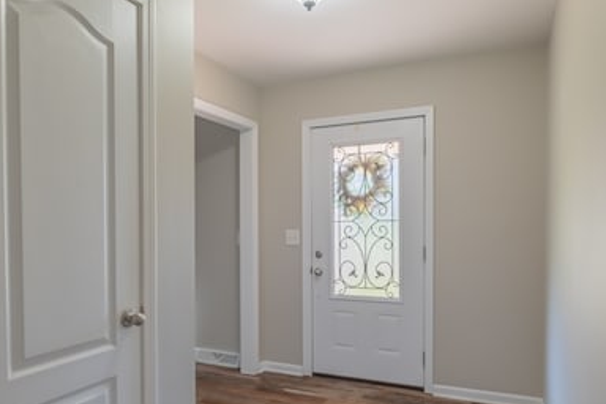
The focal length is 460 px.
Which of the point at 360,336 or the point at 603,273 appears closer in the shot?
the point at 603,273

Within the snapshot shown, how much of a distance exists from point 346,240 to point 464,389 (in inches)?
54.8

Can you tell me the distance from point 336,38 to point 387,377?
2469mm

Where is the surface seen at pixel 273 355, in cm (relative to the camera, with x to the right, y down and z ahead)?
(-25, 133, 386)

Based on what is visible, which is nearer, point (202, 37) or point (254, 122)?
point (202, 37)

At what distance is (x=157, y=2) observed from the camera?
184cm

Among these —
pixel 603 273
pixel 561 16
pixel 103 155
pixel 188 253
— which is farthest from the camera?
pixel 561 16

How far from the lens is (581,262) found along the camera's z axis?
1575 mm

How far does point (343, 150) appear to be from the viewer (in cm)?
372

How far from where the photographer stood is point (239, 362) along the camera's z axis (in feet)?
13.2

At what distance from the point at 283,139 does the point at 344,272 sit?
1215mm

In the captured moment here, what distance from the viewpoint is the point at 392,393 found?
3.31m

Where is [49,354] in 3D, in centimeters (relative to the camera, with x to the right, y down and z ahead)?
(-76, 46, 135)

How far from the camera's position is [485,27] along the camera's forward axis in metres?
2.91

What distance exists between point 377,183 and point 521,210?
1.02m

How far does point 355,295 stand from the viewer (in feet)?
11.8

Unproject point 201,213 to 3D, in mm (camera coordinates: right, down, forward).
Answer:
(-965, 128, 4388)

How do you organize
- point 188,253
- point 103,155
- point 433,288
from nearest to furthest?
1. point 103,155
2. point 188,253
3. point 433,288

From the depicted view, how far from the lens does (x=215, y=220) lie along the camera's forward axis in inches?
171

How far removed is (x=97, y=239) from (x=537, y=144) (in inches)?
110

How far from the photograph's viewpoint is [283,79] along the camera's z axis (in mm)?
3868

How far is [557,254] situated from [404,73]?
1.80 meters

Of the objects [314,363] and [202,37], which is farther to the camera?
[314,363]
